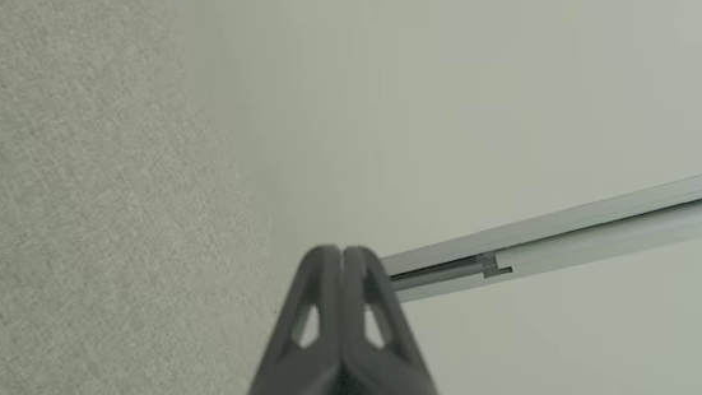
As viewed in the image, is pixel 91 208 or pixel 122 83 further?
pixel 122 83

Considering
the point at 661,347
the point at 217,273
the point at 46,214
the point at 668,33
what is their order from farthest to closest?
the point at 661,347 > the point at 668,33 > the point at 217,273 > the point at 46,214

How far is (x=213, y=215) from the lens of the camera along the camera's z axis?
0.344 meters

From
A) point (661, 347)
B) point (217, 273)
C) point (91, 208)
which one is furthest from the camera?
point (661, 347)

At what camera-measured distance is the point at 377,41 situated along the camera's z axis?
2.224ft

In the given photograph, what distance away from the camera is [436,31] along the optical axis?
2.181 ft

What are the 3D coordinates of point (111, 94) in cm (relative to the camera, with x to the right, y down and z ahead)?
(-10.9, -4.6, 28.6)

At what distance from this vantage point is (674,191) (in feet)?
2.263

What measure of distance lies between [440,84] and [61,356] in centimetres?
54.6

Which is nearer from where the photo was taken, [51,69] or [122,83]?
[51,69]

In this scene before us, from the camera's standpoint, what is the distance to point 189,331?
0.922ft

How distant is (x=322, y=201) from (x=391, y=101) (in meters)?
0.150

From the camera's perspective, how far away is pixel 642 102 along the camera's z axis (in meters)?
0.664

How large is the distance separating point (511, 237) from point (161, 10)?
1.662 ft

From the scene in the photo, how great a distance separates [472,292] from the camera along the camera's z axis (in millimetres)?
782

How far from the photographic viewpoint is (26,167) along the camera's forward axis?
8.59 inches

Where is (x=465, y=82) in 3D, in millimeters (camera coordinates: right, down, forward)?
(124, -124, 681)

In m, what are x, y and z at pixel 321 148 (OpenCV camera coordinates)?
(-0.034, -0.057, 0.734)

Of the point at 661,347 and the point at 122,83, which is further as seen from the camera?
the point at 661,347

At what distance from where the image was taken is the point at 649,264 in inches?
28.36

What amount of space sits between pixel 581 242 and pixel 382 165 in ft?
0.834

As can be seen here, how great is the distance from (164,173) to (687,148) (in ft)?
1.927

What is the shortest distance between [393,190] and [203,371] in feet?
1.587
